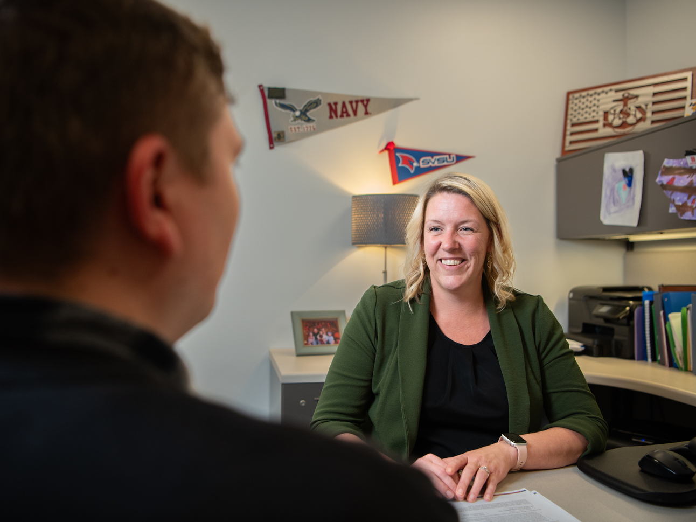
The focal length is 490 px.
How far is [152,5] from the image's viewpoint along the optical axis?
32cm

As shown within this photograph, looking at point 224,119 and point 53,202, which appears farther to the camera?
point 224,119

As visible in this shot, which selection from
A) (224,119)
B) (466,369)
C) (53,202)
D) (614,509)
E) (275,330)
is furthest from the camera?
(275,330)

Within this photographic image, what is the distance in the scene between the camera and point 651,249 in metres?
2.83

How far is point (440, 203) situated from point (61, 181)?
52.8 inches

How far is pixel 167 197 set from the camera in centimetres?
31

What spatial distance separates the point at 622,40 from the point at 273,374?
286cm

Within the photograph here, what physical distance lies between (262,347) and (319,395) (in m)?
0.64

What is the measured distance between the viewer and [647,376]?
2000mm

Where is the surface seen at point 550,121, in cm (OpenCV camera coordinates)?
(120, -83, 295)

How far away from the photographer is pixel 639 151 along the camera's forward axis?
2397 millimetres

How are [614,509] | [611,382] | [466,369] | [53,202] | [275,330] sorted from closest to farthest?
1. [53,202]
2. [614,509]
3. [466,369]
4. [611,382]
5. [275,330]

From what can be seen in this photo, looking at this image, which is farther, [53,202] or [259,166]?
[259,166]

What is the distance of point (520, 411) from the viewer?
49.6 inches

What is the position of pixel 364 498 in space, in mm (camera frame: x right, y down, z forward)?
(7, 108, 226)

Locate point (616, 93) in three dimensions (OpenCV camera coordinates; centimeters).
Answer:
(152, -95, 284)

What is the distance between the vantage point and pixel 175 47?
0.32m

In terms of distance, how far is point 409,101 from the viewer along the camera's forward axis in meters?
2.77

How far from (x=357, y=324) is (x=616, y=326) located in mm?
1655

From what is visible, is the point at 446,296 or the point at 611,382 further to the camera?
the point at 611,382

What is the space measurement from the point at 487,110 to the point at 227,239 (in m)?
2.79

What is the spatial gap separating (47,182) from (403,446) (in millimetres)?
1135

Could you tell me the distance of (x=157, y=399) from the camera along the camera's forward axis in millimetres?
240
